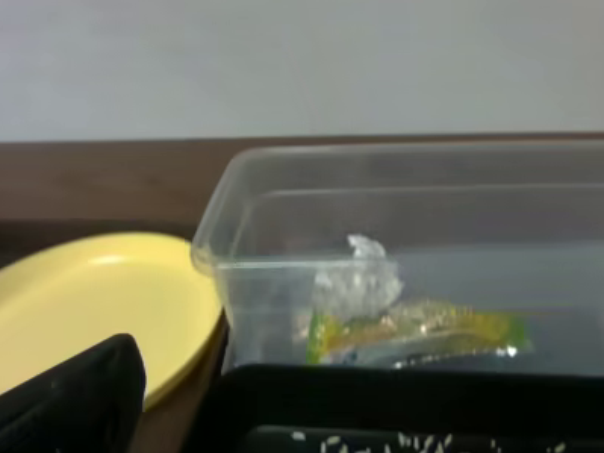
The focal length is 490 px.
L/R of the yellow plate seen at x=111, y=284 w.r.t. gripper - Left
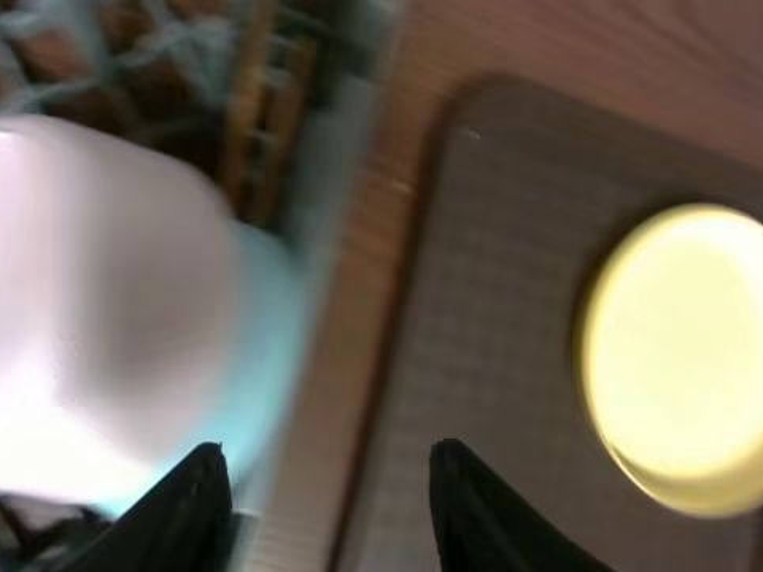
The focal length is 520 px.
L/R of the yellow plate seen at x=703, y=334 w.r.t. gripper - Right
